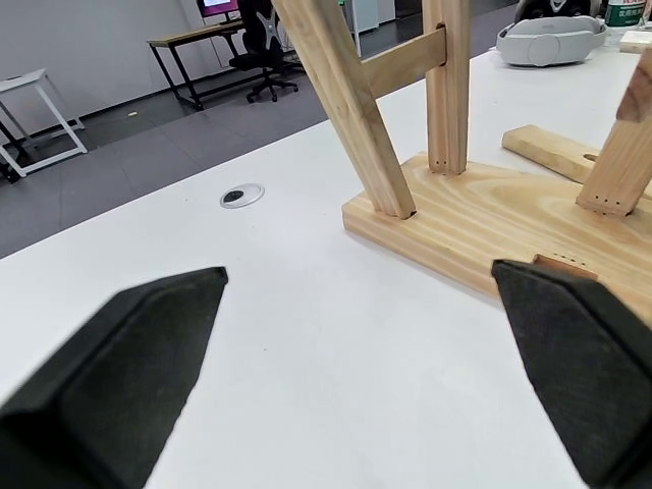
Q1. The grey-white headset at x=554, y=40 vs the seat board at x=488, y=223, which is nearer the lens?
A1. seat board

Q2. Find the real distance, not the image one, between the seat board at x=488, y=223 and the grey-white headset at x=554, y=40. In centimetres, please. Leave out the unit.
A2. 58.4

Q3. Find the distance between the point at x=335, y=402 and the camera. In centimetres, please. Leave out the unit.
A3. 19.1

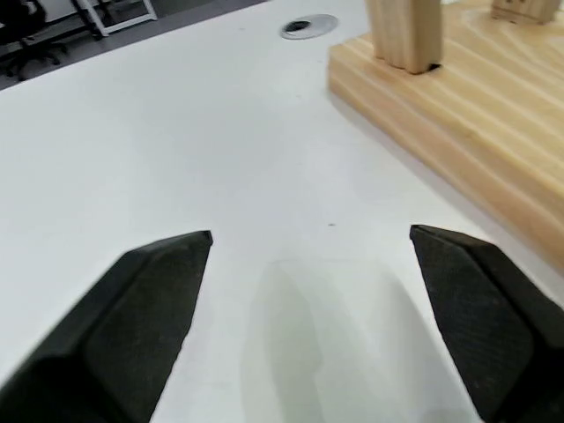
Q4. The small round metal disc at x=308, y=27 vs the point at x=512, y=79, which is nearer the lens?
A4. point at x=512, y=79

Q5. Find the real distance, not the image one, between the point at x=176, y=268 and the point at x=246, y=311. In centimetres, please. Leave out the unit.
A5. 4.7

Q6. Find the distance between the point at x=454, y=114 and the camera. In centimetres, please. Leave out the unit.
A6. 13.6

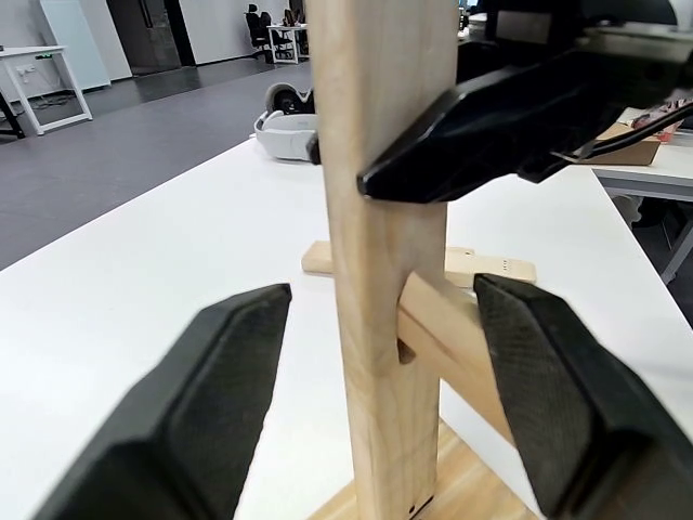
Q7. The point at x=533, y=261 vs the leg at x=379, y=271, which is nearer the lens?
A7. leg at x=379, y=271

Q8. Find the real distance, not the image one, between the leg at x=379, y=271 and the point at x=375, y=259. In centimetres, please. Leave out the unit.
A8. 0.5

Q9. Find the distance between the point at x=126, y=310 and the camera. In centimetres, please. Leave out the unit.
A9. 31.4

